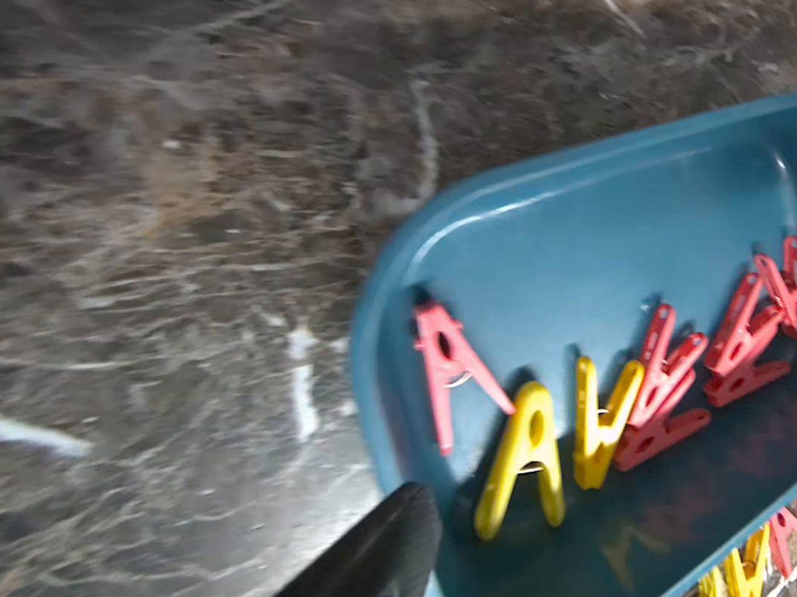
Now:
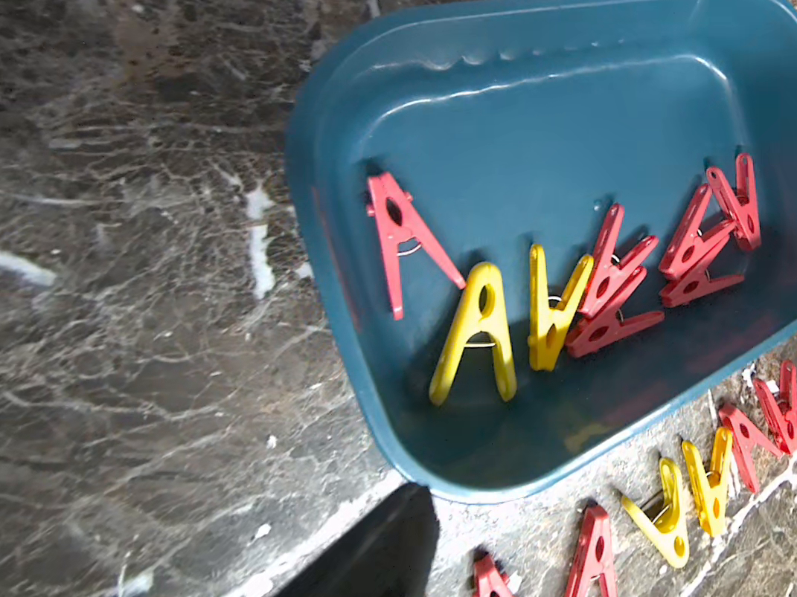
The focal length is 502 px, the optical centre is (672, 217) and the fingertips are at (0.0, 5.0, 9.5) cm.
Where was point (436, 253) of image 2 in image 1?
[484, 380]
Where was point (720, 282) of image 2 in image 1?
[766, 374]
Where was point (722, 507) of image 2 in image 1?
out of view
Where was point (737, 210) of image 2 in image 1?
[785, 298]
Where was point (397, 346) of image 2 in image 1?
[444, 478]
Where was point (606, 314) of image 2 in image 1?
[654, 423]
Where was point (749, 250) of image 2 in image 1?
[795, 338]
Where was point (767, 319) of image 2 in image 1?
out of view
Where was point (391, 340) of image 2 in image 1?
[437, 474]
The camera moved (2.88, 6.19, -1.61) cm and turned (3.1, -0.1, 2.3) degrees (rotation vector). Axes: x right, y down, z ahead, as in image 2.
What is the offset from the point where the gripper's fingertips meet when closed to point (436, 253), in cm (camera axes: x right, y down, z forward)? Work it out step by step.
Match in image 1: (484, 380)
Lens distortion: small
Without the rotation = (484, 380) rotated by (-3.1, 0.1, -2.3) degrees = (489, 418)
Disparity in y = 418 - 253 = 165 px
Pixels from centre = 418 - 217 = 201 px
Depth = (focal length * move down - pixels from centre * move ahead) / disparity = (502 * 6.19 - 201 * (-1.61)) / 165 = (3107.38 - (-323.61)) / 165 = 3430.99 / 165 = 20.8 cm
Right of the camera = (x - centre x) * depth / focal length = (436 - 672) * 20.8 / 502 = -9.8 cm
Down from the camera = (y - centre y) * depth / focal length = (253 - 217) * 20.8 / 502 = 1.5 cm
From the fingertips = (right, down, depth) - fingertips = (-9.8, 1.5, 20.8) - (0.0, 5.0, 9.5) = (-9.8, -3.5, 11.3) cm
Between the fingers? no
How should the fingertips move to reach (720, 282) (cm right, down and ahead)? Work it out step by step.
Match in image 1: (766, 374)
Lens distortion: small
Without the rotation = (766, 374) rotated by (-3.1, 0.1, -2.3) degrees = (776, 400)
Disparity in y = 400 - 282 = 118 px
Pixels from centre = 400 - 217 = 183 px
Depth = (focal length * move down - pixels from centre * move ahead) / disparity = (502 * 6.19 - 183 * (-1.61)) / 118 = (3107.38 - (-294.63)) / 118 = 3402.01 / 118 = 28.8 cm
Right of the camera: about 2.8 cm
Down from the camera: about 3.5 cm
From the fingertips = (right, down, depth) - fingertips = (2.8, 3.5, 28.8) - (0.0, 5.0, 9.5) = (2.8, -1.5, 19.3) cm
Between the fingers? no
